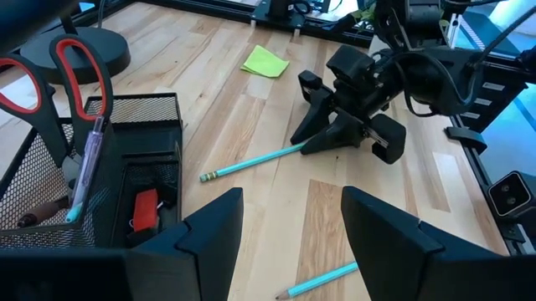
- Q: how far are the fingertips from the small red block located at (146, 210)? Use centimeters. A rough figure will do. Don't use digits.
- twenty centimetres
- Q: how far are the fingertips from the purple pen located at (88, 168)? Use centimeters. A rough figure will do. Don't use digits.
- seventeen centimetres
